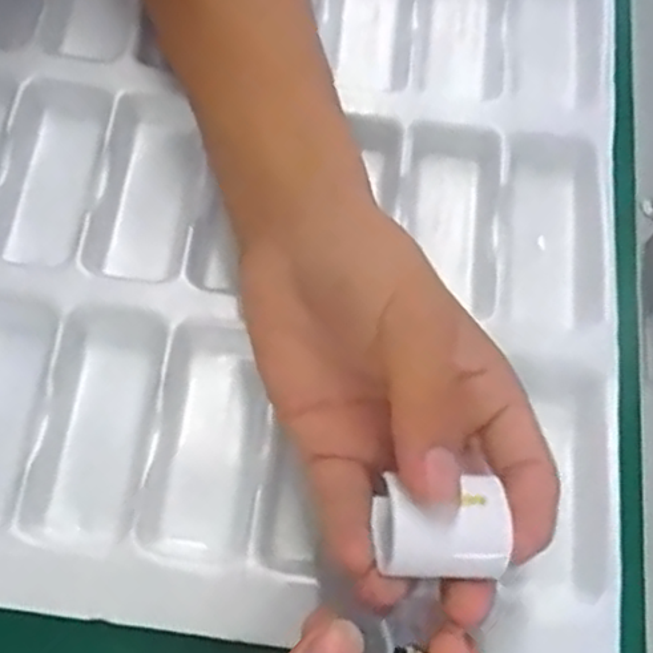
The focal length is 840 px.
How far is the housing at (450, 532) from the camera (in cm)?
25.6
